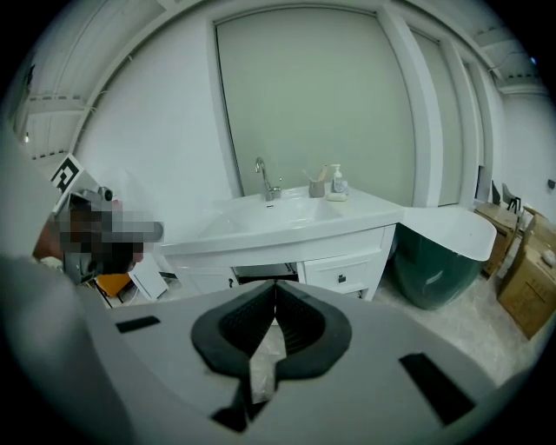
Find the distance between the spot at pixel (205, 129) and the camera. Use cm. 70.3 centimetres
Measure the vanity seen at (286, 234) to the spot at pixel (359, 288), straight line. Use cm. 43.2 centimetres
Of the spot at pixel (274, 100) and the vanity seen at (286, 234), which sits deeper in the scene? The spot at pixel (274, 100)
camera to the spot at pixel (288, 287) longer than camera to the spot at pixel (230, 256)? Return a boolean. False
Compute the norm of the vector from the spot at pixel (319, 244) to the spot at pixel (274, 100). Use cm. 98.4 centimetres
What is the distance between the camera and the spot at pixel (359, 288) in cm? 48.2 centimetres
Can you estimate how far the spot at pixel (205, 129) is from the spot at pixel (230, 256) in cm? 82.7 centimetres
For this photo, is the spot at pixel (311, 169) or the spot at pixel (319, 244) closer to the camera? The spot at pixel (319, 244)
